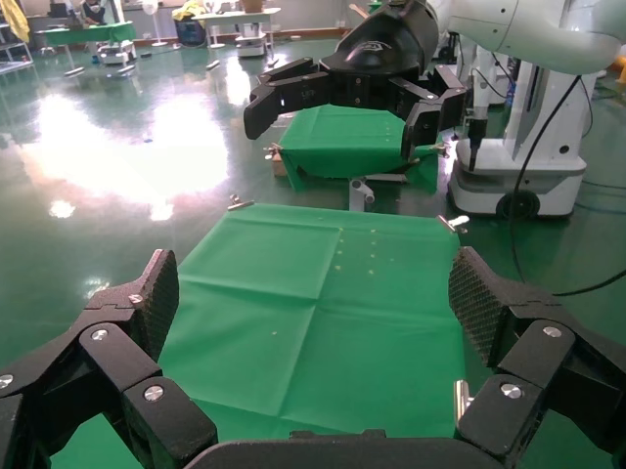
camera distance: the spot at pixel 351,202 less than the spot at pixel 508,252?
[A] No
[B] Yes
B
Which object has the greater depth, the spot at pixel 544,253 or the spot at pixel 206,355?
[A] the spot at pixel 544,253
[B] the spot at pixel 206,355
A
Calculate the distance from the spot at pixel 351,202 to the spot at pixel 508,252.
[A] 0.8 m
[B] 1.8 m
A
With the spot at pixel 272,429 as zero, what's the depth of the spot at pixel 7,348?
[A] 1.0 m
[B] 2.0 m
A
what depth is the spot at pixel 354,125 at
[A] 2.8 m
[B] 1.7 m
B
